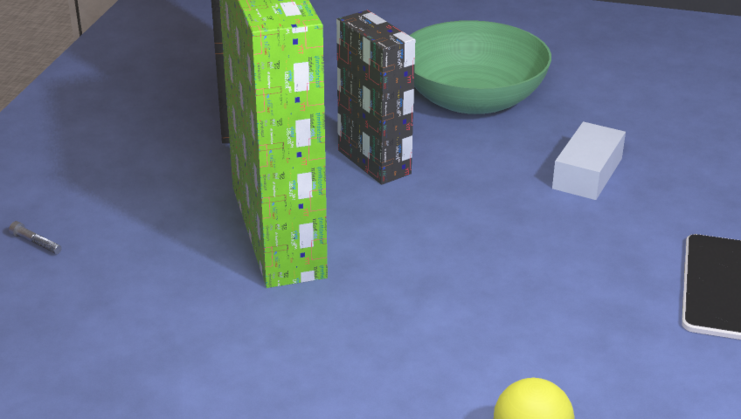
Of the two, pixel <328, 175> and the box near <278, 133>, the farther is pixel <328, 175>.
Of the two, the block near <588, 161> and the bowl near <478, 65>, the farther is the bowl.
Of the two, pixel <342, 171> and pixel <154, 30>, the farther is pixel <154, 30>.
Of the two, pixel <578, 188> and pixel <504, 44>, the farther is pixel <504, 44>.
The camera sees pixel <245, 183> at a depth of 1.23 meters.
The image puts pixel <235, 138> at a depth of 1.25 meters.
